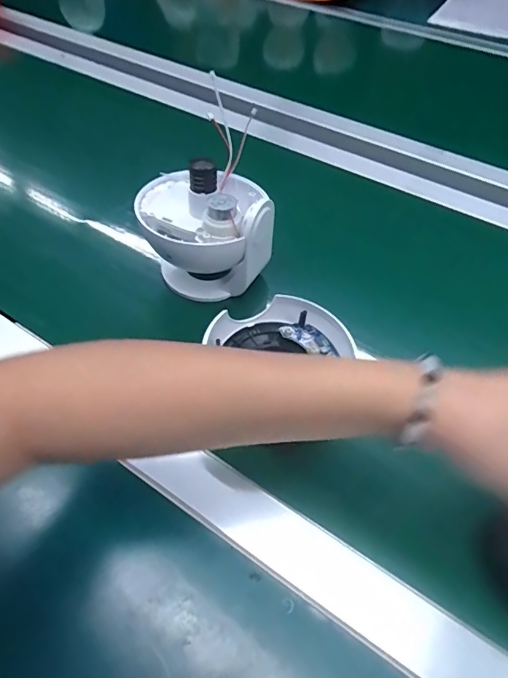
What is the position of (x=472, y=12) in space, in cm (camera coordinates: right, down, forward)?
(45.6, -68.3, 95.3)

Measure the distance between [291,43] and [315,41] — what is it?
6.6 cm

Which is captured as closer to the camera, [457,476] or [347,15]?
[457,476]

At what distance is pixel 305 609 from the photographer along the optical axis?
0.275 metres

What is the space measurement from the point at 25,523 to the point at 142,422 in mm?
165

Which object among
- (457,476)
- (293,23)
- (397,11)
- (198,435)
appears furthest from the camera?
(293,23)

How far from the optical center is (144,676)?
0.829ft

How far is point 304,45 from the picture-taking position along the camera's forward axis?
1.236m

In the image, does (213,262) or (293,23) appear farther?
(293,23)

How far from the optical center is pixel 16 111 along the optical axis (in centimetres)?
84.4

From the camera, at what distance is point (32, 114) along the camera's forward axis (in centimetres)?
87.1

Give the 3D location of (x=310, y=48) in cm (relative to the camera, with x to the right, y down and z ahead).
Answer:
(15.5, -79.2, 124.3)

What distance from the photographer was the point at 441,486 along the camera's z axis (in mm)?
349

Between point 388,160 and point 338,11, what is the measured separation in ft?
2.296

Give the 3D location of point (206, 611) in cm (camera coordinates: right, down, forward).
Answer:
(-2.9, 16.4, 27.4)

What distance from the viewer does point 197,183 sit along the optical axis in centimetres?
37.5

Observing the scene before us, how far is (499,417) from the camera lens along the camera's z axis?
18.7 centimetres

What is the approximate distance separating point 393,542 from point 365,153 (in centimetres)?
48.3

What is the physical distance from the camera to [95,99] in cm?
91.8

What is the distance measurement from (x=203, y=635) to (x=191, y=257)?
26.8cm

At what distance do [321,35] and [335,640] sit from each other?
1380mm

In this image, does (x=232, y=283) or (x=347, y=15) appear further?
(x=347, y=15)

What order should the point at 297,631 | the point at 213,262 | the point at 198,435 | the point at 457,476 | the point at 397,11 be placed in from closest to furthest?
the point at 198,435
the point at 297,631
the point at 457,476
the point at 213,262
the point at 397,11
